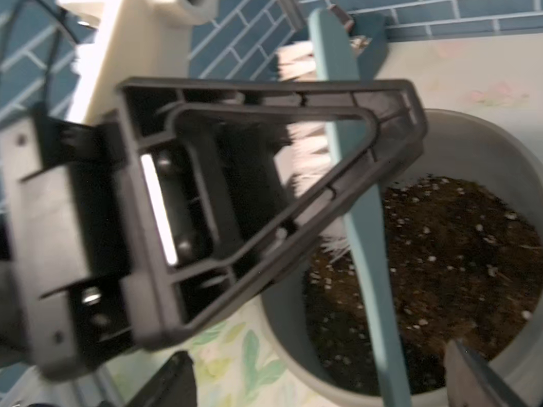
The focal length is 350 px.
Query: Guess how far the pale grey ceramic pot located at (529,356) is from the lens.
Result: 16.5 cm.
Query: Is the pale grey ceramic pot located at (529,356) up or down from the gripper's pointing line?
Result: Move down.
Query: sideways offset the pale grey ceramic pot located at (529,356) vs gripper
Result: I'd say 10.4 cm to the right.
